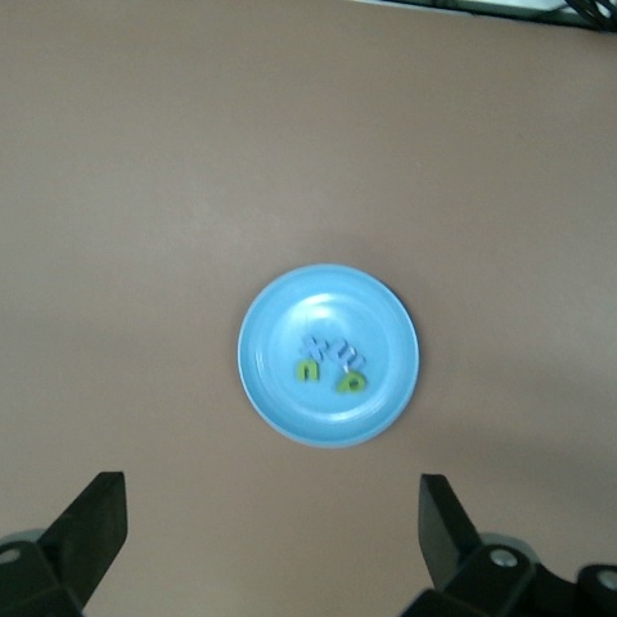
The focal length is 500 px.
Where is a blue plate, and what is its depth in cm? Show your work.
Location: (329, 352)
Endpoints: (328, 265), (328, 446)
Size in pixels = 446 − 265 = 181 px
Physical size ≈ 20.0 cm
Distance = focal length × physical size / size in pixels = 500 × 20.0 / 181 = 55.2 cm
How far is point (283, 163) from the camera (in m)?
0.573
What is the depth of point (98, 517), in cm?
13.0
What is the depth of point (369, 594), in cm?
57.2
